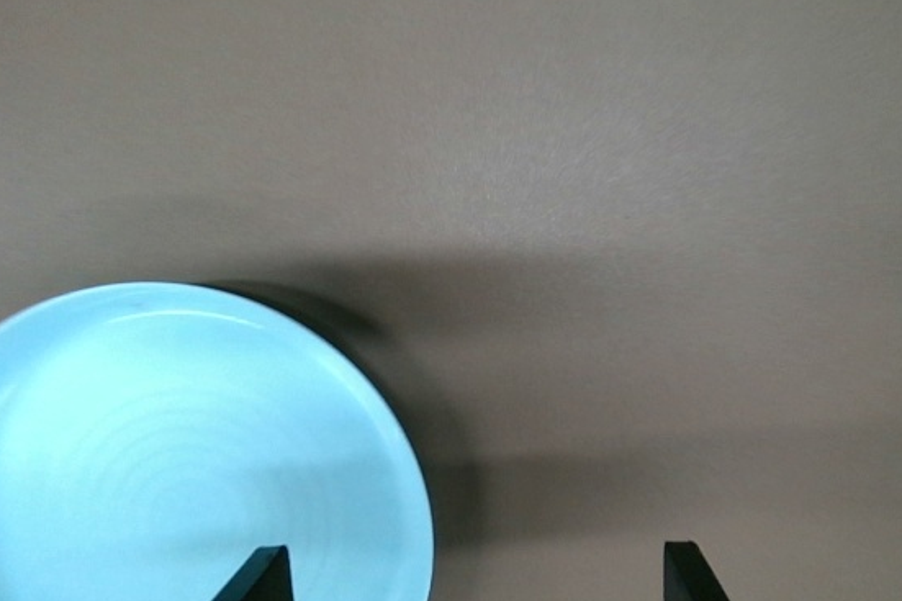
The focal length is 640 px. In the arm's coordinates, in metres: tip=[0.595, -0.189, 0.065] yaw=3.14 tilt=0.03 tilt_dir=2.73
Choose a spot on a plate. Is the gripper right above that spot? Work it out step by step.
Plate: at (171, 470)
Spot straight below the gripper: (484, 462)
Gap right in the image ≈ -0.114 m
Gap up in the image ≈ 0.000 m
Image right, in the arm's axes = (cos(yaw), sin(yaw)) = (cos(3.14), sin(3.14)) = (-1.000, 0.002)
Image up, in the arm's axes = (-sin(yaw), cos(yaw)) = (-0.002, -1.000)
Move = gap right × image right + gap up × image up = -0.114 × (-1.000, 0.002) + 0.000 × (-0.002, -1.000) = (0.114, 0.000) m
Target = tip + move = (0.595, -0.189) + (0.114, 0.000) = (0.709, -0.189) m
Length of the move = √(0.114² + 0.000²) = 0.114 m
Lined up (within 0.02 m)? 0.114 ≥ 0.02, so no
